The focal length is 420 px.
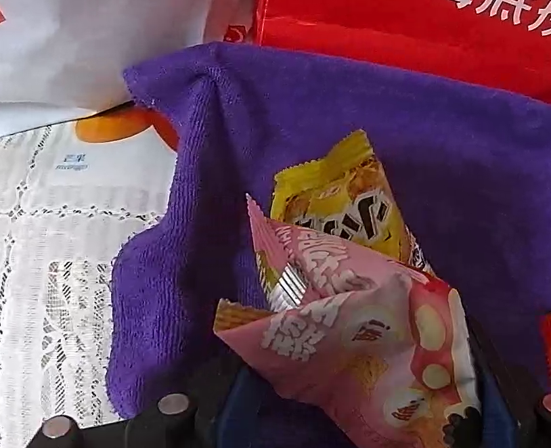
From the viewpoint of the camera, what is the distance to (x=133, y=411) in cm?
11.1

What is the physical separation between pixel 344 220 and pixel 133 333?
7.4 cm

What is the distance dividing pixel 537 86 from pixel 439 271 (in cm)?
13.2

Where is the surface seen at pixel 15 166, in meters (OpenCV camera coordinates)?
(-0.132, -0.027, 0.177)

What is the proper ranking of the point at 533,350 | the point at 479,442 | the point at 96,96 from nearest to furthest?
the point at 479,442 → the point at 533,350 → the point at 96,96

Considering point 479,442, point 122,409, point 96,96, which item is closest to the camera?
point 479,442

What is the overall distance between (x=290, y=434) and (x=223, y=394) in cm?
4.3

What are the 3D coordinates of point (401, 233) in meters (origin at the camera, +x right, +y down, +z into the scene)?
(0.039, 0.003, 0.125)

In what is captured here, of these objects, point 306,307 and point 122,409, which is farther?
point 122,409

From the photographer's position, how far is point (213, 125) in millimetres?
164

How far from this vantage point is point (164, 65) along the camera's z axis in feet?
0.546

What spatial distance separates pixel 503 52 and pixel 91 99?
8.27 inches

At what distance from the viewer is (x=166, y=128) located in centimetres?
19.4

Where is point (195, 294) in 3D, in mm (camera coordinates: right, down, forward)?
(-26, 22, 132)

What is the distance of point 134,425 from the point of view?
0.244ft

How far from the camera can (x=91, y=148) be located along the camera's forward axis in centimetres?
18.7

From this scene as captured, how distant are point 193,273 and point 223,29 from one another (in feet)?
0.475

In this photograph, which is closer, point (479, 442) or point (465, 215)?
point (479, 442)

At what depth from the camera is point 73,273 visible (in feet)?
0.516

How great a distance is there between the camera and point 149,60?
168 mm

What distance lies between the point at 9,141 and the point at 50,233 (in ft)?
0.212

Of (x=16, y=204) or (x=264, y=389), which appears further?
(x=16, y=204)

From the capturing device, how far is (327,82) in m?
0.188
